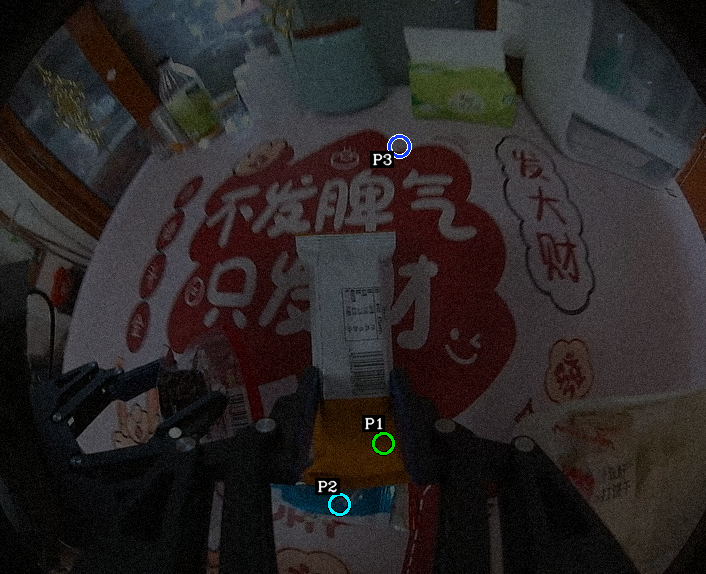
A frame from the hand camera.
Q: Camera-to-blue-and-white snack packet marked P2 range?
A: I'd estimate 0.122m.
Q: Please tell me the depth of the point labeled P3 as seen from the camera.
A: Its depth is about 0.255m.
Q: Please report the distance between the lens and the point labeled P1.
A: I'd estimate 0.102m.
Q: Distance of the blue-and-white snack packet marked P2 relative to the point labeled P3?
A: Just about 0.319m.
